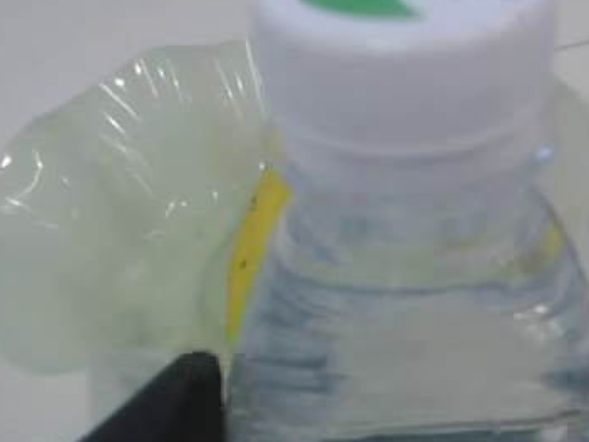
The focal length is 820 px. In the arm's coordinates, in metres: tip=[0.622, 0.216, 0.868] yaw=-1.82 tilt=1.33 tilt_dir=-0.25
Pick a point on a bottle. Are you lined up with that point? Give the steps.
Bottle: pixel (409, 67)
Going straight down, the gripper lands at: (423, 408)
Error right in the image ≈ -0.002 m
Error up in the image ≈ -0.013 m (measured in the arm's xy plane; from this camera angle, the point appears above the landing spot)
Image right, in the arm's axes = (cos(yaw), sin(yaw)) = (cos(-1.82), sin(-1.82)) = (-0.247, -0.969)
Image up, in the arm's axes = (-sin(yaw), cos(yaw)) = (0.969, -0.247)
Move = error right · image right + error up · image up = -0.002 · (-0.247, -0.969) + (-0.013) · (0.969, -0.247) = (-0.012, 0.005) m
New position = tip + move = (0.622, 0.216) + (-0.012, 0.005) = (0.610, 0.221) m
Length of the move = √((-0.012)² + 0.005²) = 0.013 m
Lined up (within 0.02 m)? 0.013 < 0.02, so yes
